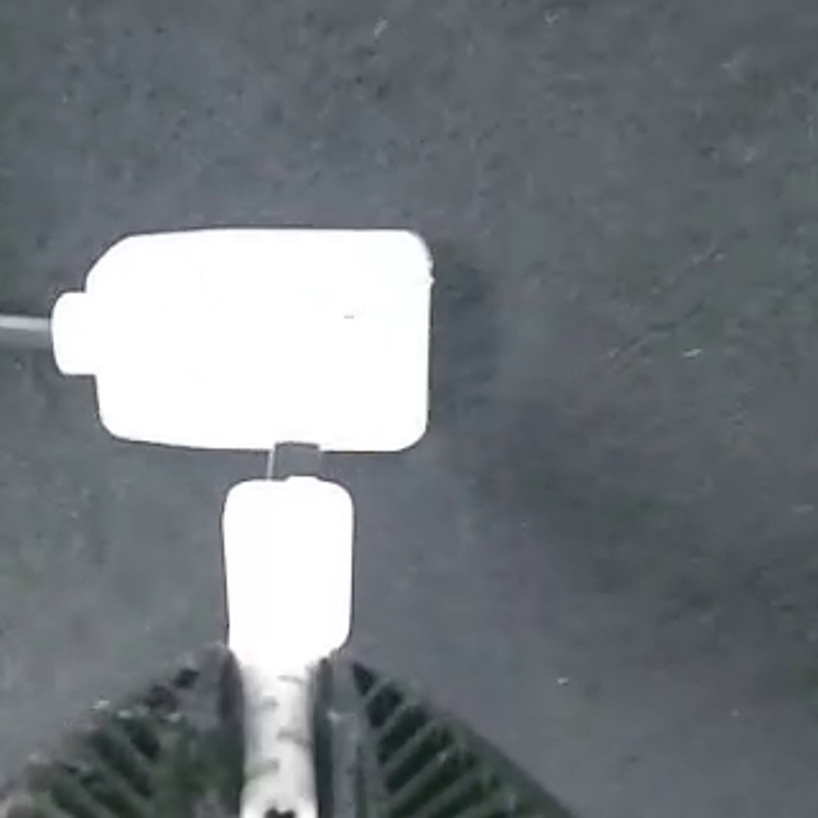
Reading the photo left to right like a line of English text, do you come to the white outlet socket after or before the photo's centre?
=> Before.
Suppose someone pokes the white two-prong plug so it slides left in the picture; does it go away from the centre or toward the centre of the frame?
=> Away from the centre.
